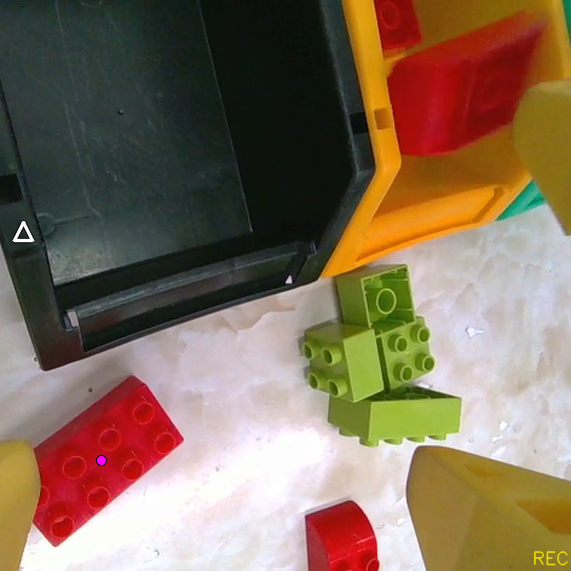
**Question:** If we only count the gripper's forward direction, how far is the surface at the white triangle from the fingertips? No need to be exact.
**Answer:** 0.04 meters

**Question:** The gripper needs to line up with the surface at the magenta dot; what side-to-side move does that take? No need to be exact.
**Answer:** 0.05 meters left

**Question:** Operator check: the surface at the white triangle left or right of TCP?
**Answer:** left

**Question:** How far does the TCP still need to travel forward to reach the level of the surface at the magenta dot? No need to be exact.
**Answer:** 0.07 meters

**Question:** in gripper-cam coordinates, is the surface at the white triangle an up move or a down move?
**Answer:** up

